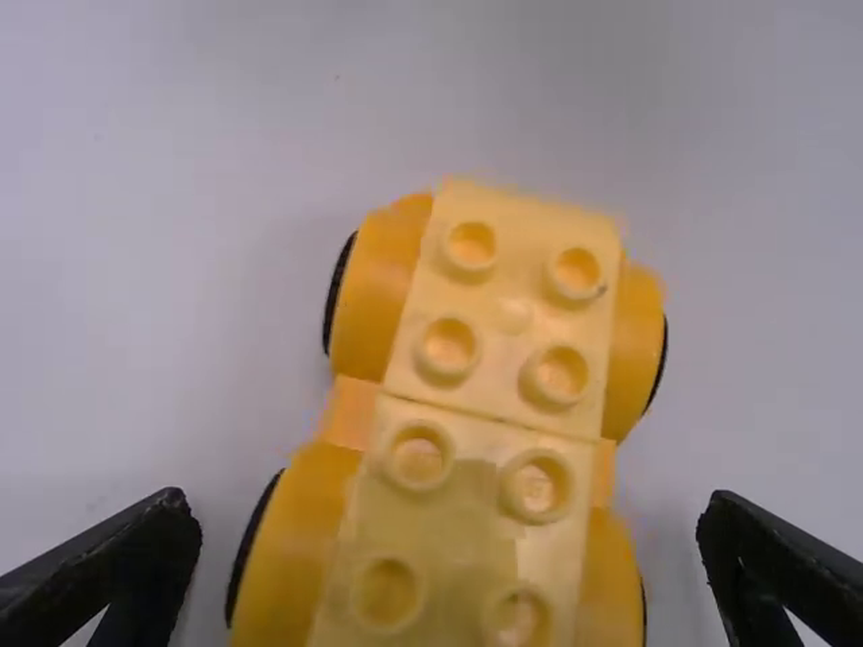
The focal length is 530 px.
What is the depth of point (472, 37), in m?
0.154
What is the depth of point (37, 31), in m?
0.140
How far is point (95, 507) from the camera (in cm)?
10.0
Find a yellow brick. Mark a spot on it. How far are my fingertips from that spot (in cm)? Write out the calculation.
Where the fingertips would meet: at (445, 519), depth ≈ 9.5 cm
Yellow brick: at (504, 333), depth ≈ 7.7 cm
Ahead = object depth - fingertip depth = 7.7 - 9.5 = -1.8 cm
Right of the fingertips ≈ 0.8 cm
Down from the fingertips ≈ -3.4 cm
Straight-line distance = sqrt(ahead^2 + right^2 + down^2) = sqrt((-1.8)^2 + 0.8^2 + (-3.4)^2) = 3.9 cm
